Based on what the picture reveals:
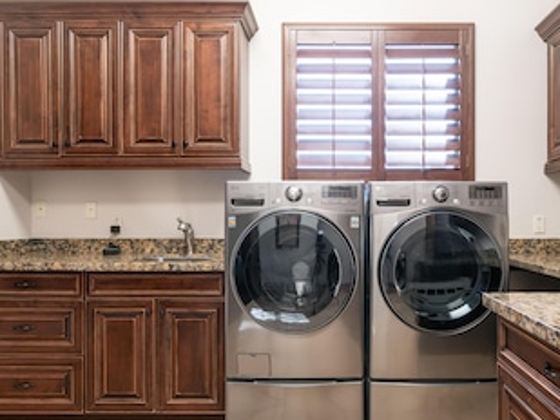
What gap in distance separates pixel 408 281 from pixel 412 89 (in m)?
1.32

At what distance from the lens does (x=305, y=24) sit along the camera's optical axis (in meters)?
3.03

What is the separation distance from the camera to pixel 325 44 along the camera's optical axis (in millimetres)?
3019

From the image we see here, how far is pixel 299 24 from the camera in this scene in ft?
9.96

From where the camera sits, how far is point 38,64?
9.65 ft

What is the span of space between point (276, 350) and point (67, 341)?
1119 millimetres

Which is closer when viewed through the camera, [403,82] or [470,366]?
[470,366]

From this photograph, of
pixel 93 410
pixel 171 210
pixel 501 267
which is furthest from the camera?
pixel 171 210

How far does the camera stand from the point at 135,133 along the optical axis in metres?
2.86

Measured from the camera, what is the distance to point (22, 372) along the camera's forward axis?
2.67 metres

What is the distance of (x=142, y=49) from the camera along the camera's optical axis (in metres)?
2.84

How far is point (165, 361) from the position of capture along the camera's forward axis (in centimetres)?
257

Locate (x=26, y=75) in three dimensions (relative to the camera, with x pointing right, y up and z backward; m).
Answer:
(-1.41, 0.77, -2.95)

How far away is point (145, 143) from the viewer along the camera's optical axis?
2857mm

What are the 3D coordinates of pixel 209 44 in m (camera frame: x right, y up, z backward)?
(-0.37, 0.94, -2.79)

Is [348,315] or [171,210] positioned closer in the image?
[348,315]

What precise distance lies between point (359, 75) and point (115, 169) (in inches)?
62.4

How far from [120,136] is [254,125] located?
0.78 m

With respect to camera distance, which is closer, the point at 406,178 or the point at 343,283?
the point at 343,283

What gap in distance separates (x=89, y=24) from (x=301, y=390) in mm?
2330

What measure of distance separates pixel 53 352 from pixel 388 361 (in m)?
1.74

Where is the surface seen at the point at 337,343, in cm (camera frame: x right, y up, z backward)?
(30, -66, -232)

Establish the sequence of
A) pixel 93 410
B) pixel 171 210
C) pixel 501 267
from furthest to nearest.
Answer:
pixel 171 210, pixel 93 410, pixel 501 267
